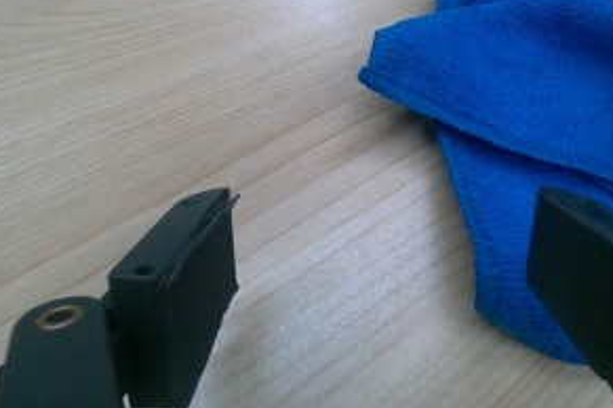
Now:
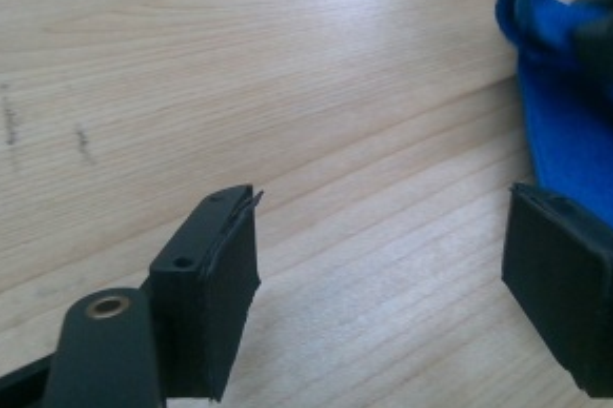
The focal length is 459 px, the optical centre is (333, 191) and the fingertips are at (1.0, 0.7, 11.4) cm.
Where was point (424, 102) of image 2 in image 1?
[346, 89]
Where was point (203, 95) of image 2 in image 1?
[108, 106]
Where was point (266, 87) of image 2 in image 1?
[176, 90]
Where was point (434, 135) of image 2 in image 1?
[357, 123]
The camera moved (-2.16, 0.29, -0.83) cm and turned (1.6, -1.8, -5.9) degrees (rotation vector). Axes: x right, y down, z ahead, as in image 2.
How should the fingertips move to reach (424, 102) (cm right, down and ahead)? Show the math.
In image 1: (346, 89)
Lens distortion: small
Corrected for the turn = (346, 89) rotated by (-1.6, 1.8, 5.9) degrees = (370, 105)
Disparity in x = 370 − 424 = -54 px
Pixels from centre = 370 − 333 = 37 px
Depth = (focal length × move right − pixels from centre × move ahead) / disparity = (459 × (-2.16) − 37 × (-0.83)) / (-54) = (-991.44 − (-30.71)) / (-54) = -960.73 / (-54) = 17.8 cm
Right of the camera = (x − centre x) × depth / focal length = (424 − 333) × 17.8 / 459 = 3.5 cm
Down from the camera = (y − centre y) × depth / focal length = (102 − 191) × 17.8 / 459 = -3.5 cm
From the fingertips = (right, down, depth) − fingertips = (3.5, -3.5, 17.8) − (1.0, 0.7, 11.4) = (2.5, -4.2, 6.4) cm
If I closed now, would that point be between the fingertips? no
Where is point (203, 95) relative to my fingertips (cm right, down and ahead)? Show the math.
In image 1: (108, 106)
Lens distortion: small
Corrected for the turn = (108, 106) rotated by (-1.6, 1.8, 5.9) degrees = (136, 99)
Disparity in x = 136 − 203 = -67 px
Pixels from centre = 136 − 333 = -197 px
Depth = (focal length × move right − pixels from centre × move ahead) / disparity = (459 × (-2.16) − (-197) × (-0.83)) / (-67) = (-991.44 − 163.51) / (-67) = -1154.95 / (-67) = 17.2 cm
Right of the camera = (x − centre x) × depth / focal length = (203 − 333) × 17.2 / 459 = -4.9 cm
Down from the camera = (y − centre y) × depth / focal length = (95 − 191) × 17.2 / 459 = -3.6 cm
From the fingertips = (right, down, depth) − fingertips = (-4.9, -3.6, 17.2) − (1.0, 0.7, 11.4) = (-5.9, -4.3, 5.8) cm
If I closed now, would that point be between the fingertips? no
